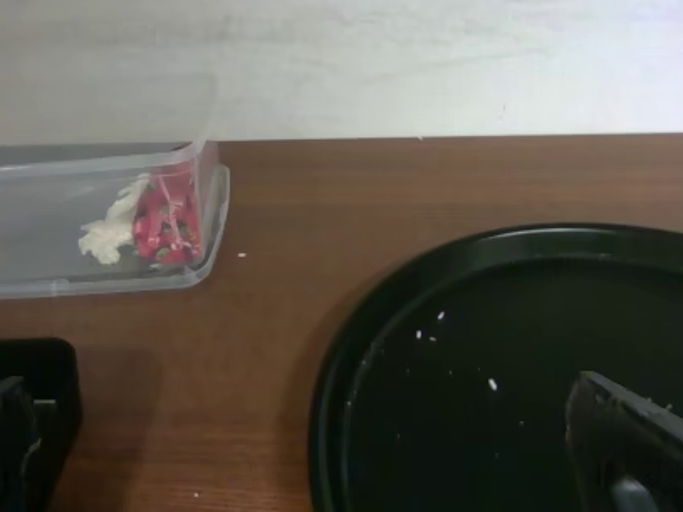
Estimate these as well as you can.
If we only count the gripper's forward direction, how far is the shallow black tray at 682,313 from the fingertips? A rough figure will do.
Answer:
approx. 8 inches
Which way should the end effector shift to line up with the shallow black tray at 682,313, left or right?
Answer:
right
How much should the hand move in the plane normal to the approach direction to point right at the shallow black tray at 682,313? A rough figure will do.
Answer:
10 inches right, 5 inches down
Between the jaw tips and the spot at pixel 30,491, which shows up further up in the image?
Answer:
the jaw tips
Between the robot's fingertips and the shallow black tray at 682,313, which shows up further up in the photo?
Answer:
the shallow black tray at 682,313
